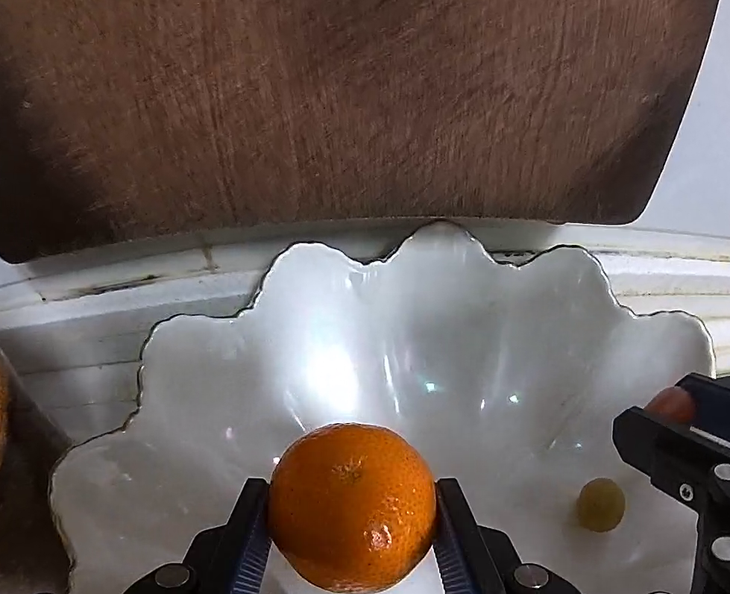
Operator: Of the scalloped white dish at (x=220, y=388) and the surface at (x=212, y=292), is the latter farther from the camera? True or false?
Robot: True.
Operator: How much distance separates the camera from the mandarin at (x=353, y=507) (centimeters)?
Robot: 9.2cm.
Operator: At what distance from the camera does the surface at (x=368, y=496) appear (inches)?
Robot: 3.7in.
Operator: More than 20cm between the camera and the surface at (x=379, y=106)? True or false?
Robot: False.
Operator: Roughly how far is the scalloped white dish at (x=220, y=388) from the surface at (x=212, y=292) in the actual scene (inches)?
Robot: 2.5in.
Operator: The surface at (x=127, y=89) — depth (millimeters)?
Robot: 114mm.
